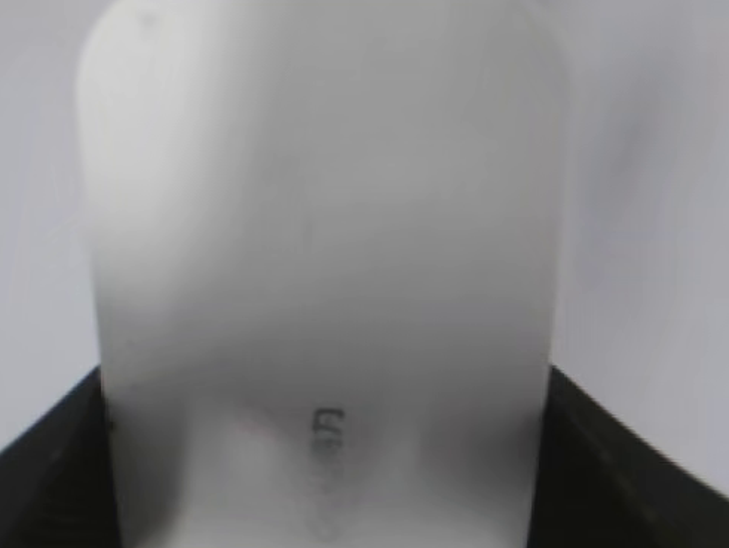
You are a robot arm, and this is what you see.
Query: What is the direct line distance between point (129, 217) and point (446, 483) in cm?
Result: About 6.1 cm
Query: Quick one: point (247, 475) or point (686, 314), which is farther out from the camera?
Result: Point (686, 314)
Query: Guess how far point (72, 483) is from the lens. Report lengths in cm.
Result: About 8.5 cm
Query: Depth reading at point (446, 483) in cm?
Result: About 11.3 cm
Query: For this image, determine the depth of point (293, 339). Report lengths in cm.
Result: About 10.4 cm
Query: What's the camera's distance to point (129, 217) in cm?
Result: About 9.6 cm
Query: What's the depth to point (150, 314) in cm?
Result: About 10.0 cm
Query: dist point (247, 475) to point (686, 314) in cm?
Result: About 17.9 cm
